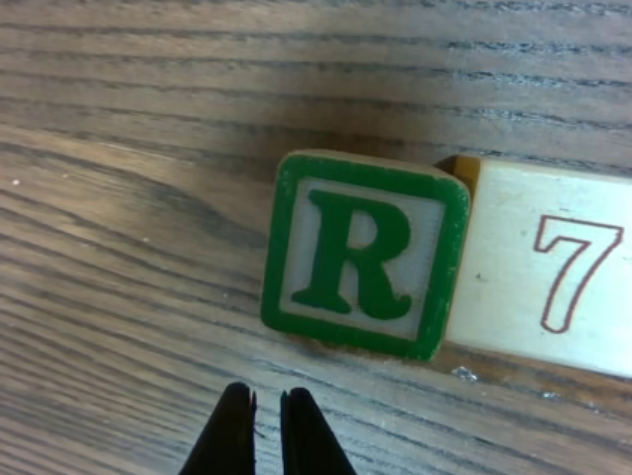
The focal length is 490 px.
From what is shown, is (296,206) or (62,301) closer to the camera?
(296,206)

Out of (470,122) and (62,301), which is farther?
(62,301)

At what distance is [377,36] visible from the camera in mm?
100

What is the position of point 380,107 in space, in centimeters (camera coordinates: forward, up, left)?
(10.3, 2.7, -1.3)

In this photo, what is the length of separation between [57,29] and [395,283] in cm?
9.7

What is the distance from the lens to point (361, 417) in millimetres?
116

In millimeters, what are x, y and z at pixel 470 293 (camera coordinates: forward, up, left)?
(77, -9, -24)

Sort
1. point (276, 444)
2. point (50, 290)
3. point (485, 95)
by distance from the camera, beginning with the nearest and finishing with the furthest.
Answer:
1. point (276, 444)
2. point (485, 95)
3. point (50, 290)

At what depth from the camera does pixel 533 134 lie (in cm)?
10.0

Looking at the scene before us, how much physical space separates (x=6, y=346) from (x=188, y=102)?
0.277 ft

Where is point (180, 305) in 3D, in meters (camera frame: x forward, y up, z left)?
(0.118, -0.017, 0.033)

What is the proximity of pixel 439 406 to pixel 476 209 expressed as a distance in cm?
5.7

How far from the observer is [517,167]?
7.3 centimetres

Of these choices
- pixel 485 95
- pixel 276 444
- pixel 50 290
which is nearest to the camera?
pixel 276 444

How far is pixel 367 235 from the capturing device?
77 mm

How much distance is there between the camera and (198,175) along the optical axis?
0.111m

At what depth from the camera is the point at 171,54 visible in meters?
0.107

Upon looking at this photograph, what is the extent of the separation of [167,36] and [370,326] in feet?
0.253

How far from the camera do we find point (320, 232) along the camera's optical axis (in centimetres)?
7.8

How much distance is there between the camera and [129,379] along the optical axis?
0.405 feet

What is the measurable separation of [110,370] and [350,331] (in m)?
0.076

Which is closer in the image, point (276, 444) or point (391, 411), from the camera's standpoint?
point (276, 444)

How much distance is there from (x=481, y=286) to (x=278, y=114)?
0.056 m
